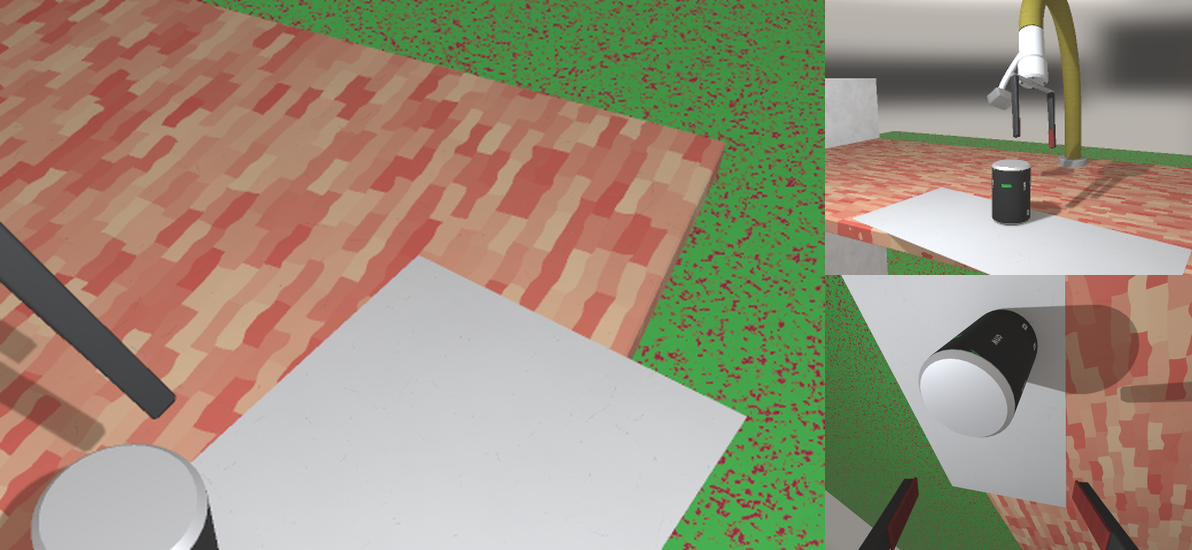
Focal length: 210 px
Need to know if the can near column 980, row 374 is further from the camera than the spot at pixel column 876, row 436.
no
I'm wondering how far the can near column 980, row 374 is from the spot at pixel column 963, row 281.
roughly 12.9 cm
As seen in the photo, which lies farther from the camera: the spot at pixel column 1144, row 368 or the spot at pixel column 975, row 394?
the spot at pixel column 1144, row 368
